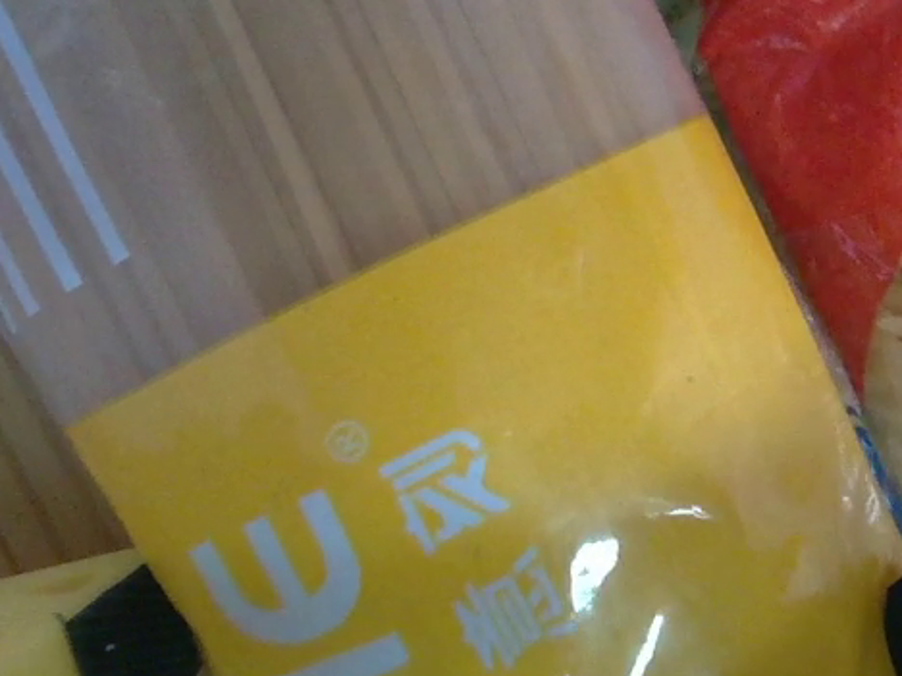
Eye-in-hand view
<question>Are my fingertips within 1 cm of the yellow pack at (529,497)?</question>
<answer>no</answer>
